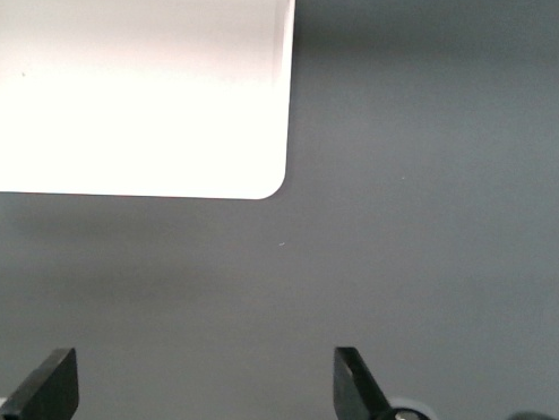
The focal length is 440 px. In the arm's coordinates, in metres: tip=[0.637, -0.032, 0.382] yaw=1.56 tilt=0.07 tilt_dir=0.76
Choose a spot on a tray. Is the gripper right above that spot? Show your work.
Tray: pixel (127, 80)
Where the gripper would land: (206, 195)
Gap right in the picture: about -0.087 m
Gap up in the picture: about 0.135 m
Picture right, in the arm's axes = (cos(yaw), sin(yaw)) = (cos(1.56), sin(1.56)) = (0.011, 1.000)
Picture up, in the arm's axes = (-sin(yaw), cos(yaw)) = (-1.000, 0.011)
Move = gap right * picture right + gap up * picture up = -0.087 * (0.011, 1.000) + 0.135 * (-1.000, 0.011) = (-0.136, -0.086) m
New position = tip + move = (0.637, -0.032) + (-0.136, -0.086) = (0.501, -0.118) m
Length of the move = sqrt((-0.136)^2 + (-0.086)^2) = 0.161 m
Lined up (within 0.02 m)? 0.161 >= 0.02, so no
